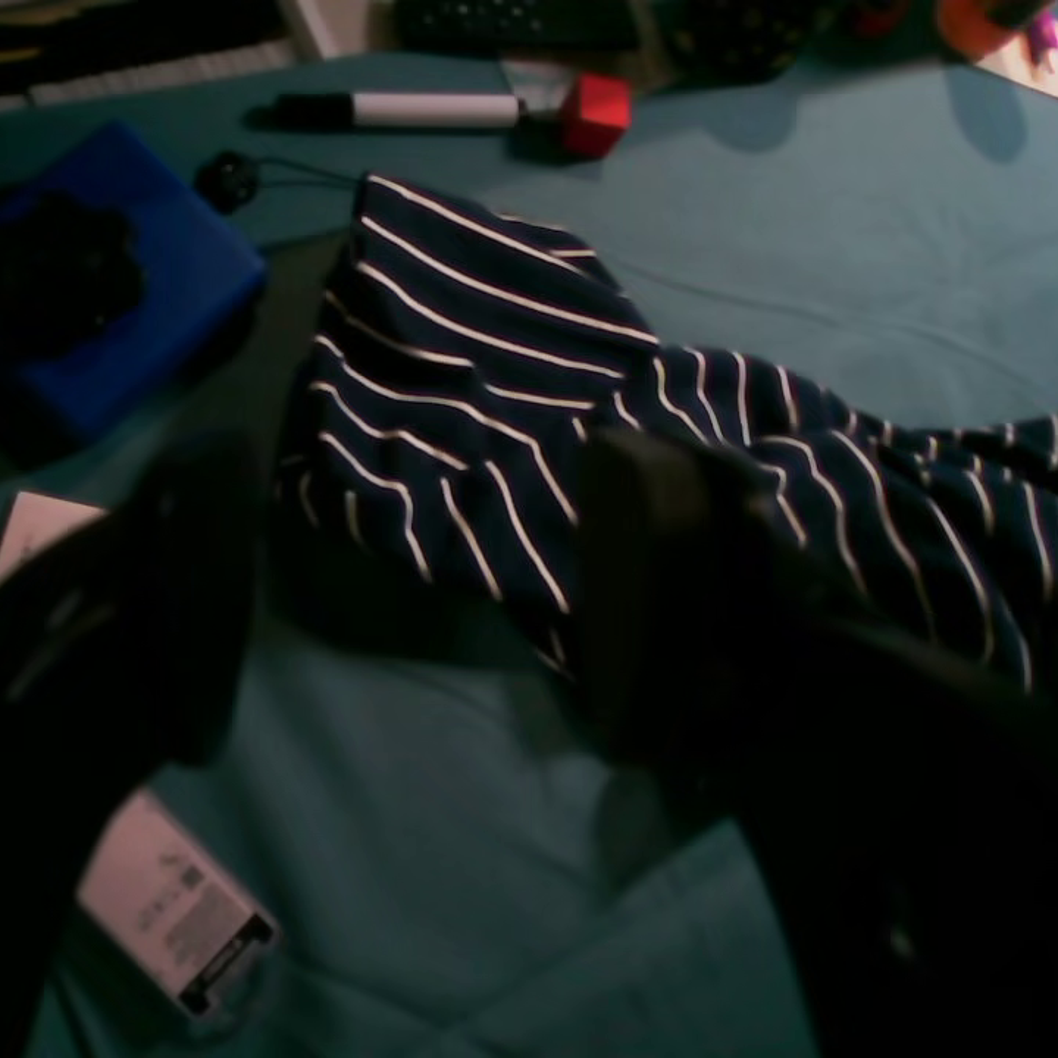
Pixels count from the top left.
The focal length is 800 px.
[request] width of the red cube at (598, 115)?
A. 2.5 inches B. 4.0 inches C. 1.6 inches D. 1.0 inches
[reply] C
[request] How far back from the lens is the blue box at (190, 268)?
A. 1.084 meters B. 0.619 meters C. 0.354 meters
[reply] C
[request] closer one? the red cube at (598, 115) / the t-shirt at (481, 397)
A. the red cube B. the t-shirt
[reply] B
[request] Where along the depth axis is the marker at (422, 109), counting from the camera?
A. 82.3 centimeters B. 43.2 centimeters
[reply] B
